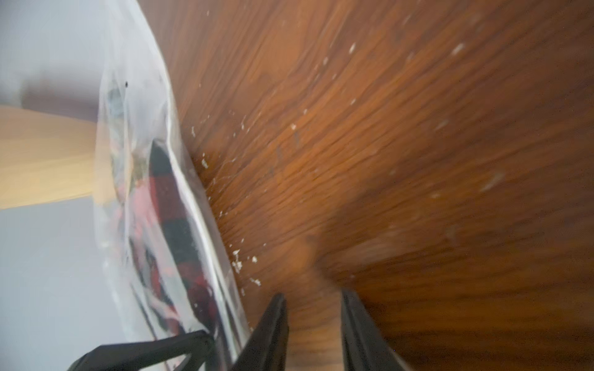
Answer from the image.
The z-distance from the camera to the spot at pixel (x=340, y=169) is nine centimetres.
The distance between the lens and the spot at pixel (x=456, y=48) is six centimetres.
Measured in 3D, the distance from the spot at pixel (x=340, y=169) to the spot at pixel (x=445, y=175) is four centimetres.
